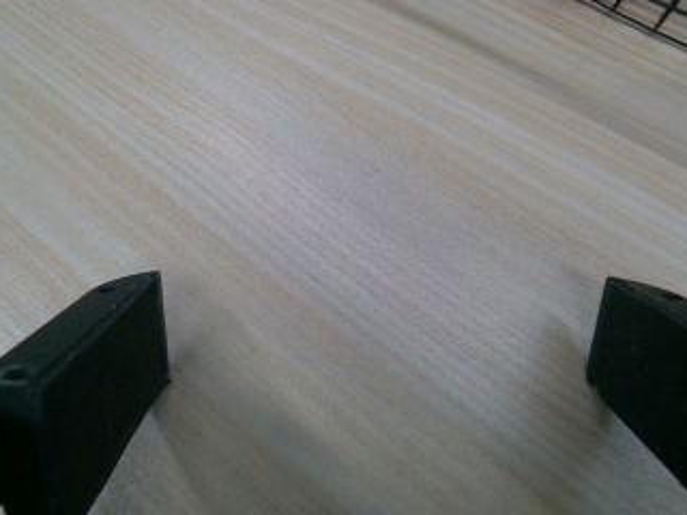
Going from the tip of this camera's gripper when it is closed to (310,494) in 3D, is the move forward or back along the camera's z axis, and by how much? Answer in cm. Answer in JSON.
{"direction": "back", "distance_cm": 2.2}

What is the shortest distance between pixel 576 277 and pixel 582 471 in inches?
1.64

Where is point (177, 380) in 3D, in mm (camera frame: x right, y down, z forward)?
(-36, 27, 99)

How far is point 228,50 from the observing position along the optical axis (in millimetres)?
134

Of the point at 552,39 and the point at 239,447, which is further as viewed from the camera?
the point at 552,39

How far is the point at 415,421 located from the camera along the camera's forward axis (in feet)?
0.32

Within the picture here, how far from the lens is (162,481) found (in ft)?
0.30

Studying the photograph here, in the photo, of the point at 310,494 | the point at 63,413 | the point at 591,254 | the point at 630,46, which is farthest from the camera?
the point at 630,46

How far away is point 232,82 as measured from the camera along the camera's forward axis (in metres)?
0.13

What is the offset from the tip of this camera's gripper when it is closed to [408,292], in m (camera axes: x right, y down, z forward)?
(0.010, 0.000, -0.005)

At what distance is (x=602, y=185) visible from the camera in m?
0.12

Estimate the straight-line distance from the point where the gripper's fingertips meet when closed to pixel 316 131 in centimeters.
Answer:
4.5

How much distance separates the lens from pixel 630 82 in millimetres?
132

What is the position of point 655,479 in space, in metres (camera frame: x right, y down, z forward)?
(0.059, 0.042, 0.090)

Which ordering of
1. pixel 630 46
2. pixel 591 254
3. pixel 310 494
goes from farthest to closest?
pixel 630 46 → pixel 591 254 → pixel 310 494

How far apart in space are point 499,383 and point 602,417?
0.02 meters

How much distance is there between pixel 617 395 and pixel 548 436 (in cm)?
2.0

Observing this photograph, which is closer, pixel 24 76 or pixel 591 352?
pixel 591 352

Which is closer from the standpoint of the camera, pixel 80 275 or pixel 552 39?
pixel 80 275

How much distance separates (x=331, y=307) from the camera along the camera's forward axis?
0.11 meters

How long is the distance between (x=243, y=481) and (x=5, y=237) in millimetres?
82

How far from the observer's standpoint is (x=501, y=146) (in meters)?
0.12

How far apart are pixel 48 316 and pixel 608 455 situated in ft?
0.41

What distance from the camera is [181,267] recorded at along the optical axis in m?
0.11

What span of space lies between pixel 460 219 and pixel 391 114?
0.04m

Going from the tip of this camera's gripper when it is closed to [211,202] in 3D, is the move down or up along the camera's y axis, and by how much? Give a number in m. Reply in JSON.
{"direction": "up", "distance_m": 0.022}

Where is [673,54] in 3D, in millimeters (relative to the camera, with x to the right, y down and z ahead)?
(95, -58, 136)
